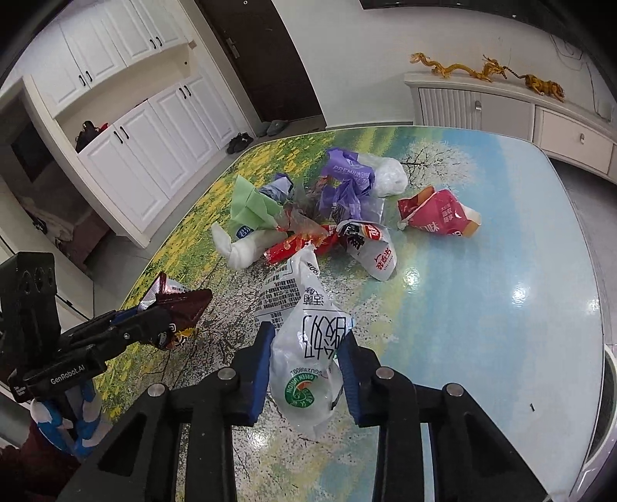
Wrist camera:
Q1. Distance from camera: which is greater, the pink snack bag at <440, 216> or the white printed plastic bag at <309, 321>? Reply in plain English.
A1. The pink snack bag, I'd say.

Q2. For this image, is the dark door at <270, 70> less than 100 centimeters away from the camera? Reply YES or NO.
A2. NO

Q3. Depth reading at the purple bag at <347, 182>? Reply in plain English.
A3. Roughly 17.4 centimeters.

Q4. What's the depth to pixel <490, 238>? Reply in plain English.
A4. The depth is 15.7 centimeters.

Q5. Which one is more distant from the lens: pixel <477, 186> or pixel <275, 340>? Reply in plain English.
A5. That would be pixel <477, 186>.

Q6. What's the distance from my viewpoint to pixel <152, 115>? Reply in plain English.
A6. Estimated at 130.1 centimeters.

